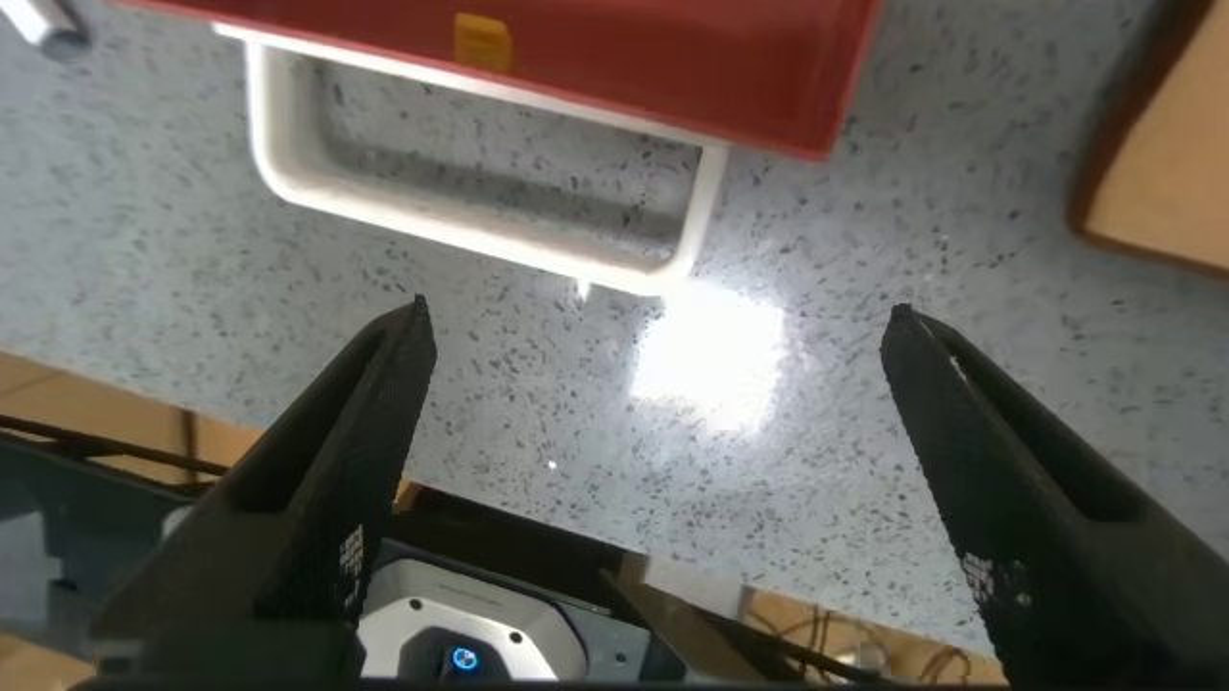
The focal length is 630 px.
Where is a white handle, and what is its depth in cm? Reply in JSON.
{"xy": [304, 175], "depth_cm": 20.7}
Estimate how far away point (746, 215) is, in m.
0.21
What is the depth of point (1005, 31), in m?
0.18
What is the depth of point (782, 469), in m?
0.24
